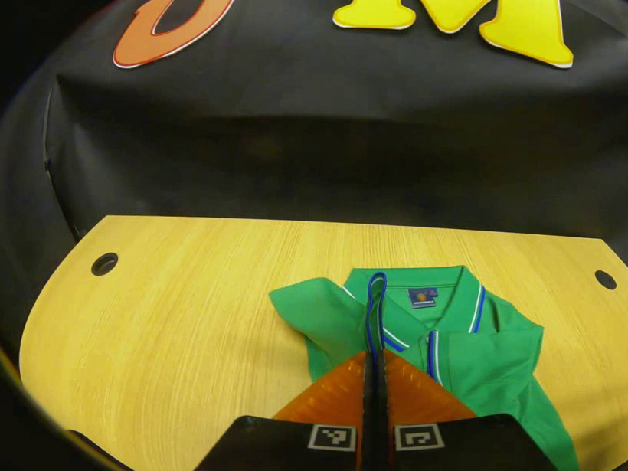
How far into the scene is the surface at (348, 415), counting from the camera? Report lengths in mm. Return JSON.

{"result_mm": 70}

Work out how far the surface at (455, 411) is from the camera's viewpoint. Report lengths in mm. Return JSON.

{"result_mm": 58}

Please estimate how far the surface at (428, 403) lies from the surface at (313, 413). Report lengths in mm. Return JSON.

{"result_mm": 46}

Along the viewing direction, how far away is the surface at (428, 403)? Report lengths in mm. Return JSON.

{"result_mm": 69}

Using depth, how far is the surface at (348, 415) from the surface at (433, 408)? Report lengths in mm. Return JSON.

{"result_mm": 34}

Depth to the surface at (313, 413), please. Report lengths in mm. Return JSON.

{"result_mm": 72}

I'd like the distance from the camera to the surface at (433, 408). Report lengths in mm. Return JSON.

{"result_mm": 64}

